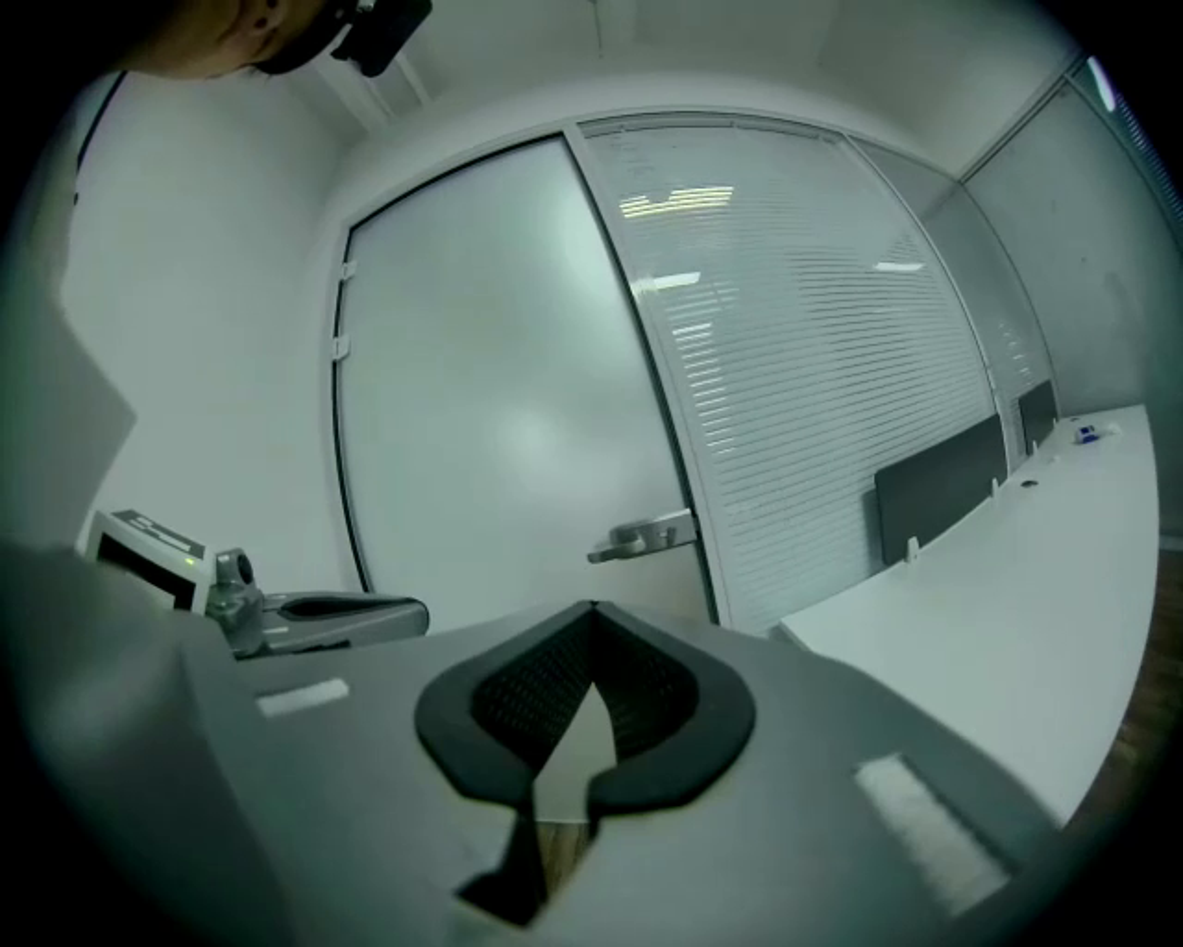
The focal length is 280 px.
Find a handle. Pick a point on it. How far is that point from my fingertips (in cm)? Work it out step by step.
Where the fingertips would meet: pixel (576, 598), depth ~ 10.7 cm
Handle: pixel (647, 541), depth ~ 53.3 cm
Forward = object depth - fingertip depth = 53.3 - 10.7 = 42.6 cm
Right of the fingertips ~ 11.4 cm
Down from the fingertips ~ 9.2 cm
Distance = sqrt(forward**2 + right**2 + down**2) = sqrt(42.6**2 + 11.4**2 + 9.2**2) = 45.0 cm
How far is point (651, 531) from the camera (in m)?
0.534
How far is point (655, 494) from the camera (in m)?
0.556
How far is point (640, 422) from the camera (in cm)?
56.4
